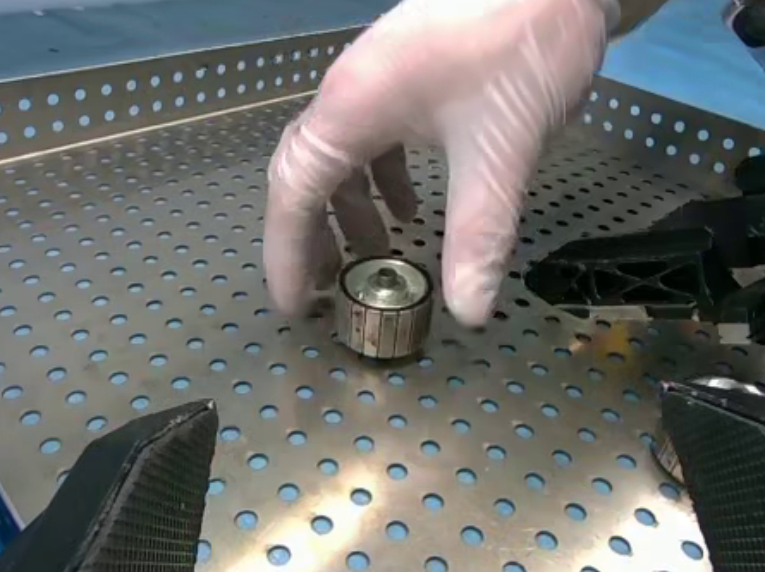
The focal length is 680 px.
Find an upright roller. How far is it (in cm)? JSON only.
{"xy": [387, 306], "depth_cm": 23.2}
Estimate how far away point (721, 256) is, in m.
0.204
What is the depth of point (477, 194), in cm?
20.8
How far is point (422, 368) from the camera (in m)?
0.242
